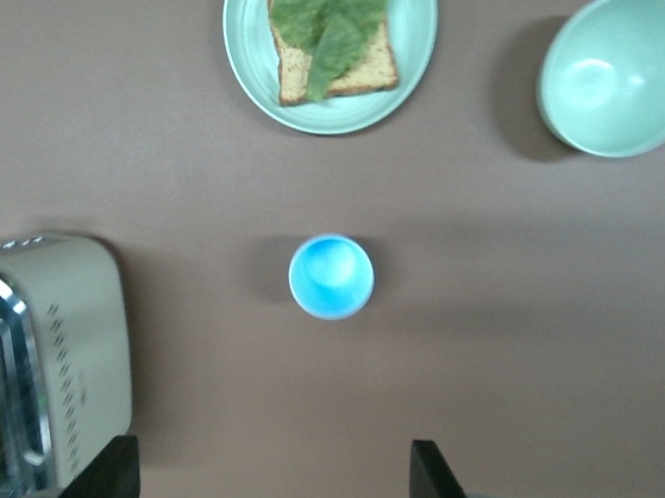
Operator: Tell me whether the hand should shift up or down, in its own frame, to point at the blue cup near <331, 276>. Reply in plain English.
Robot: In the gripper's own frame, pointing straight at the blue cup near <331, 276> requires the gripper to move up.
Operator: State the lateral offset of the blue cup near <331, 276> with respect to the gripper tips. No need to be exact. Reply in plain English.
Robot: Compared with the fingertips, the blue cup near <331, 276> sits off to the side by 4 cm to the right.
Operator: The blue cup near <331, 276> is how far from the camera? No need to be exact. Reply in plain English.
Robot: From the lens, the blue cup near <331, 276> is about 50 cm away.
